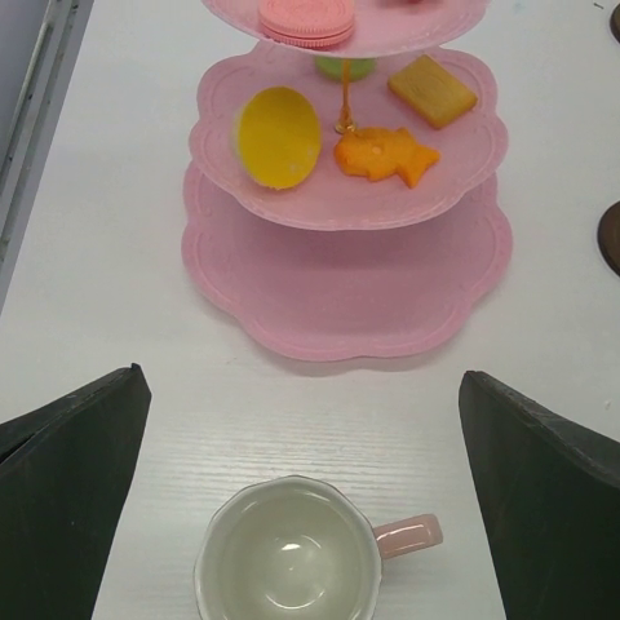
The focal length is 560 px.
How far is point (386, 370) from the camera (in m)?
0.41
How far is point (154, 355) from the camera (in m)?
0.41
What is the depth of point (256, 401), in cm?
39.7
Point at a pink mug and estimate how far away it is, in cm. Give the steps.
Pixel: (292, 562)
Edges: (202, 548), (424, 548)
Apparent size = 424 - 202 = 222 px
True size: about 10.6 cm
Distance = focal length * true size / apparent size = 560 * 10.6 / 222 = 26.7 cm
